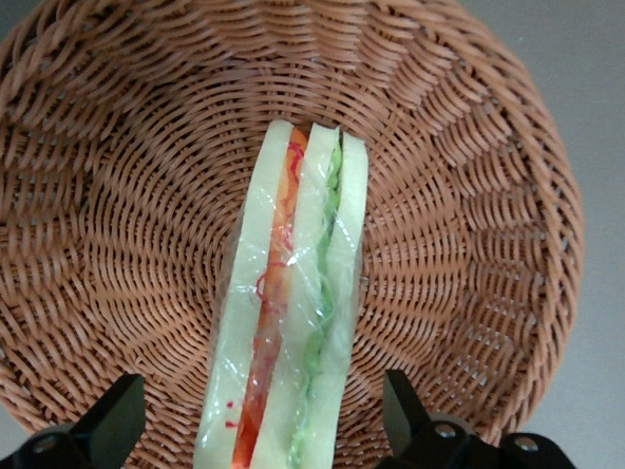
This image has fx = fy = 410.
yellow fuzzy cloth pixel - Not visible.
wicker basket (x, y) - column 110, row 192
